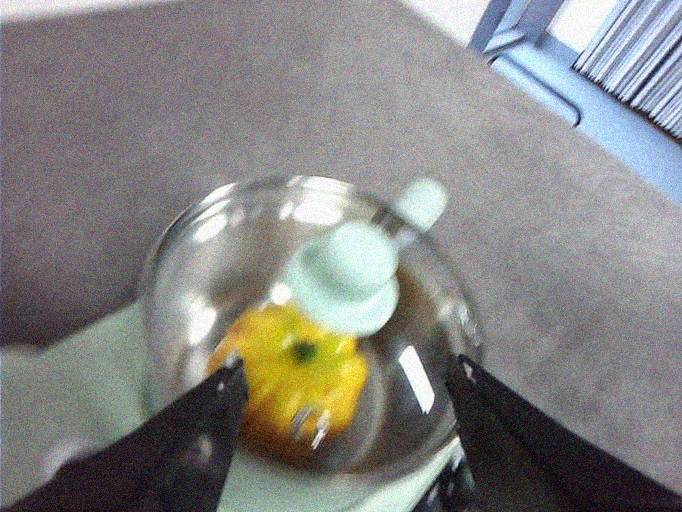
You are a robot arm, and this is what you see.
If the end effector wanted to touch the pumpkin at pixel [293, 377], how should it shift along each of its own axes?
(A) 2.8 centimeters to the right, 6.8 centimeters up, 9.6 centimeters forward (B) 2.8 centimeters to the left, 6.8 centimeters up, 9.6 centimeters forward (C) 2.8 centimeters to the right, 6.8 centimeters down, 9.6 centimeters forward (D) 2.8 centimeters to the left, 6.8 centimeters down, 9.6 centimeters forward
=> (D)
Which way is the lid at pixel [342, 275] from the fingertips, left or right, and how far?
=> 0.4 centimeters to the left
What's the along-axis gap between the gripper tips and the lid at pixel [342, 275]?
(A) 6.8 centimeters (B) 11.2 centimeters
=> (A)
